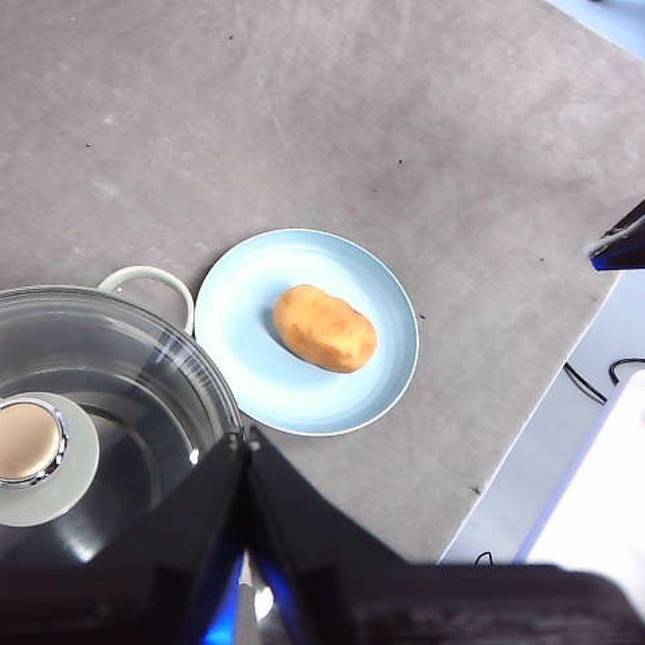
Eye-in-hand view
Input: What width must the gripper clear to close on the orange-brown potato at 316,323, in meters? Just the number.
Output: 0.060
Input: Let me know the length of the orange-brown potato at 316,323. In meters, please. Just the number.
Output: 0.092
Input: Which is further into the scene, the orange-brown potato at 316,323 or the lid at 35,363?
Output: orange-brown potato
